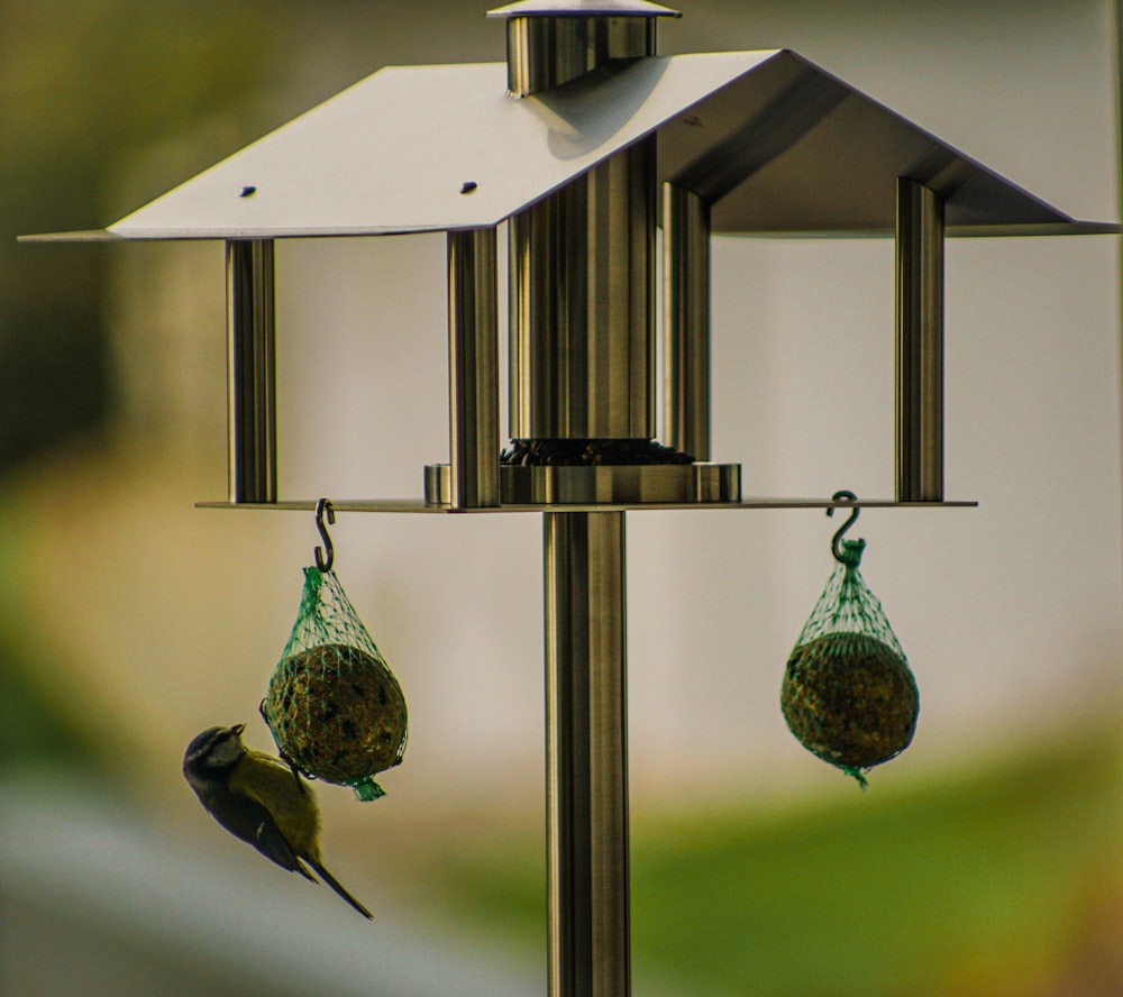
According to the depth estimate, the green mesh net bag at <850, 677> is 0.89 m from the camera.
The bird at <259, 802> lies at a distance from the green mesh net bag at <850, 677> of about 0.27 m.
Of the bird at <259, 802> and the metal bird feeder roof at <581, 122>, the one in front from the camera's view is the metal bird feeder roof.
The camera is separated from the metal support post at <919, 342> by 0.90 m.
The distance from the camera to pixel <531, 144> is 0.77 m.
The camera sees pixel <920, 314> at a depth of 0.90 m.
